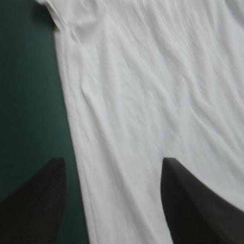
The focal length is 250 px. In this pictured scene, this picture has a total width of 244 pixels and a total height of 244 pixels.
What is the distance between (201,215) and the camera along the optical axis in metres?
0.07

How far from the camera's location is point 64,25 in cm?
32.2

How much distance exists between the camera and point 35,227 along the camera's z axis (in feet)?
0.26

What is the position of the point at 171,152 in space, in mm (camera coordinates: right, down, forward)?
(58, 36, 301)

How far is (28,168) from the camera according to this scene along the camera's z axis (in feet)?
0.92

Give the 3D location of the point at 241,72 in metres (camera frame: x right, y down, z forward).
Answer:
(0.162, -0.067, 0.348)

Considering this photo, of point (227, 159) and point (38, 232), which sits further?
point (227, 159)

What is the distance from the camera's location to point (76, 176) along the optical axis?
0.29 m

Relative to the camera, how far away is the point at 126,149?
0.935 feet

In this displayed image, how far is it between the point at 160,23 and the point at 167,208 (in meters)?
0.29

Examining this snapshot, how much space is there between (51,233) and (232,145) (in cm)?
27.3

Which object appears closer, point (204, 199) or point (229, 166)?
point (204, 199)

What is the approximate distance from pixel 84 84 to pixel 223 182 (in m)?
0.20

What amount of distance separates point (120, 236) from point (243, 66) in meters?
0.27

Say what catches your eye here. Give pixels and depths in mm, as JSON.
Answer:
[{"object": "teal-green cover", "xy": [4, 91], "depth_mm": 294}]

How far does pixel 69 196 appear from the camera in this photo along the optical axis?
10.95 inches

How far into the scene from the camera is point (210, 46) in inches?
13.83
